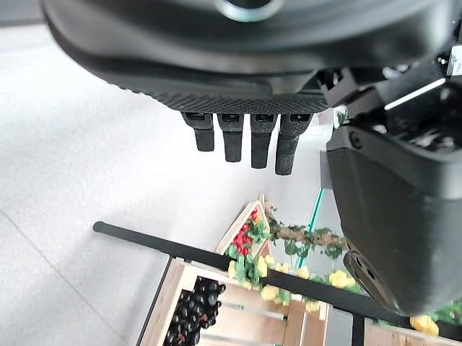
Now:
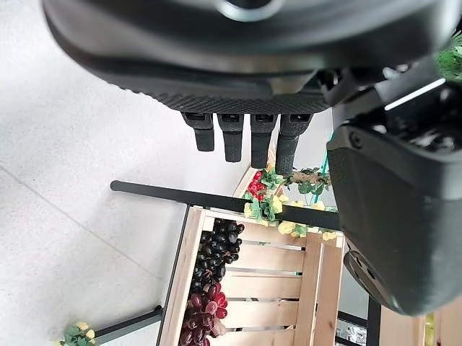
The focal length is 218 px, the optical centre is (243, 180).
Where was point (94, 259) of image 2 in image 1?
[56, 307]
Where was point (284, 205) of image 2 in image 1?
[269, 269]
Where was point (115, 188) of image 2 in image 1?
[97, 229]
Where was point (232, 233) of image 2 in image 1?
[213, 294]
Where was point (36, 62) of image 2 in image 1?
[53, 104]
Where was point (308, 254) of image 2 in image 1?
[290, 325]
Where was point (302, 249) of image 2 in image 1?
[284, 318]
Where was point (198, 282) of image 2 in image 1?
out of view
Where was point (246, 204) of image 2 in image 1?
[231, 262]
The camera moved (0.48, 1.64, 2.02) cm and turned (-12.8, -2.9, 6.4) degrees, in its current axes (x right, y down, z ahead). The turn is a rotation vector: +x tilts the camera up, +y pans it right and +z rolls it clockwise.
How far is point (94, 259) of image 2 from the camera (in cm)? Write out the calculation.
Same point in image 1: (56, 307)
Lens distortion: small
Corrected for the turn = (56, 307) rotated by (12.8, 2.9, -6.4) degrees = (102, 261)
Disparity in x = 102 - 94 = 8 px, too small to triangulate
Depth ≈ 61.8 cm
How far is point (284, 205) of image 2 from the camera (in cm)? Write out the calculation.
Same point in image 1: (269, 269)
Lens distortion: small
Corrected for the turn = (269, 269) rotated by (12.8, 2.9, -6.4) degrees = (285, 213)
Disparity in y = 213 - 205 = 8 px, too small to triangulate
Depth ≈ 37.0 cm
